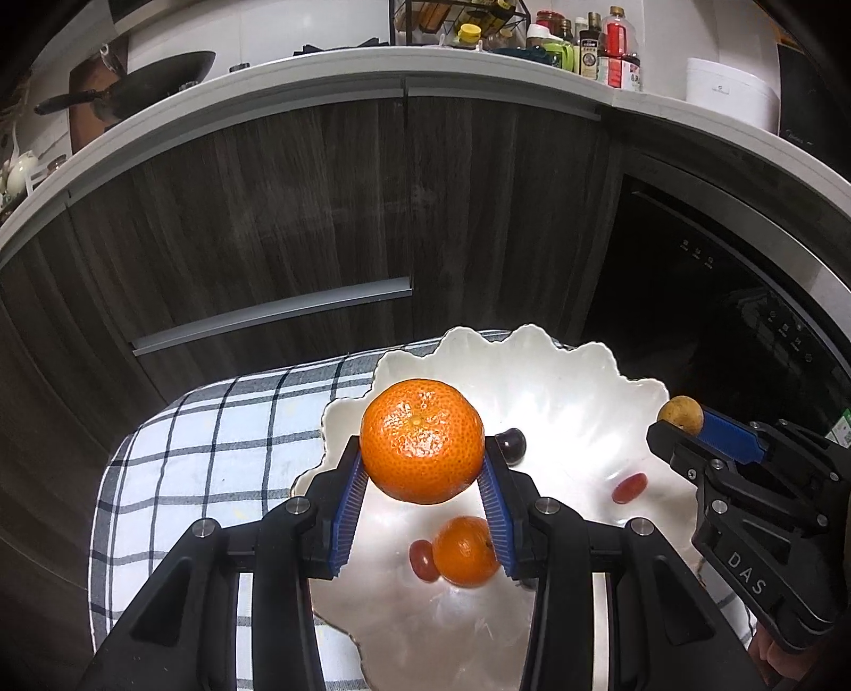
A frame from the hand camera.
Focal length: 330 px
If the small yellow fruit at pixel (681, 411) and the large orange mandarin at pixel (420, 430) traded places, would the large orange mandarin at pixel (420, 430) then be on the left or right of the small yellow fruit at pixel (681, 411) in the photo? Right
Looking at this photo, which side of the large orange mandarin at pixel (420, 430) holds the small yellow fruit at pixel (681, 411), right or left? Right
